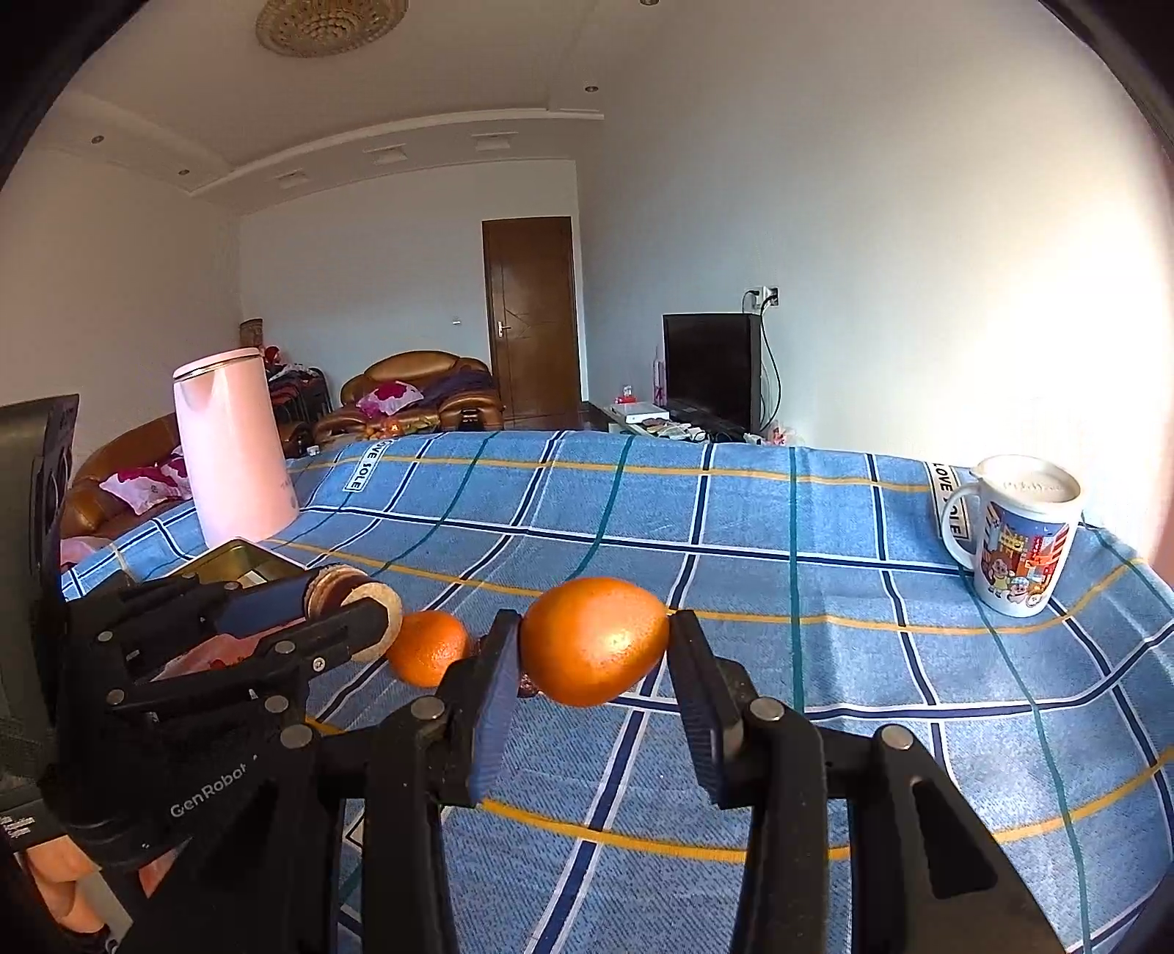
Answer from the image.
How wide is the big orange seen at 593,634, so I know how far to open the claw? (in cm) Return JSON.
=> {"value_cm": 3.6}
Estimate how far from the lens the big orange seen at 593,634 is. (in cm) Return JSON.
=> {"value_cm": 10.4}
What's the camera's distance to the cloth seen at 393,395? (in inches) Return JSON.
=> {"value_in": 128.1}
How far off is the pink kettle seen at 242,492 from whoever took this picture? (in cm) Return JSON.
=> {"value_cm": 38.4}
